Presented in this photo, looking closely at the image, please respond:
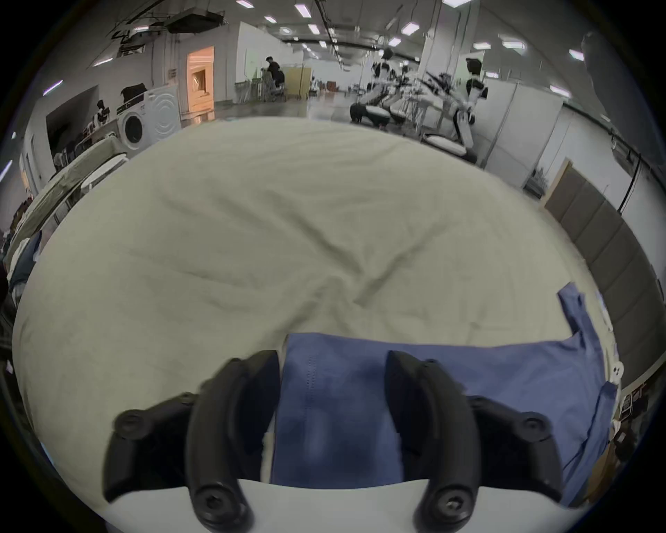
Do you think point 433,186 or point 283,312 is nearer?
point 283,312

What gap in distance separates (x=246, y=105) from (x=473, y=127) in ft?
19.341

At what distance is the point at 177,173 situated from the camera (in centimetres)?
26.4

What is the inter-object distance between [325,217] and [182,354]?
0.187 meters

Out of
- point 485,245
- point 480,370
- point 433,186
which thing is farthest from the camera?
point 433,186

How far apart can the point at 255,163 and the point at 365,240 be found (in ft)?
0.806

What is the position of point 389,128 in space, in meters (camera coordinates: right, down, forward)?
(1.086, -2.684, 3.090)

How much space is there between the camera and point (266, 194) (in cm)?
23.1

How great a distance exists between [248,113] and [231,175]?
197.35 inches

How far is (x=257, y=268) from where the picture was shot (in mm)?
157

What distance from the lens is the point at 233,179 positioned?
0.252 meters

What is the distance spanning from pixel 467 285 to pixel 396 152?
41.5 centimetres

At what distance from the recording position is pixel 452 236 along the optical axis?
0.231 metres

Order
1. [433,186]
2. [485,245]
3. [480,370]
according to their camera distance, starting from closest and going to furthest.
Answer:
1. [480,370]
2. [485,245]
3. [433,186]

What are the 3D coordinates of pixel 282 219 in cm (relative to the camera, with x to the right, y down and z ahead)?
(-5.4, -5.1, 20.2)

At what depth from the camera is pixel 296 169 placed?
0.289 meters

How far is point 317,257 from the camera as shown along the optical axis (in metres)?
0.174

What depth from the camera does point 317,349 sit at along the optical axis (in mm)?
116

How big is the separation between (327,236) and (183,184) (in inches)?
10.18

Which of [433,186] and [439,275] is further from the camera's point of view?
[433,186]

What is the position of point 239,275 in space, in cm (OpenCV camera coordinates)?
(-7.7, 0.7, 15.0)

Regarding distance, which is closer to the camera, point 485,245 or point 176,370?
point 176,370

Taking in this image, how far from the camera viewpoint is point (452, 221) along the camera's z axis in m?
0.257
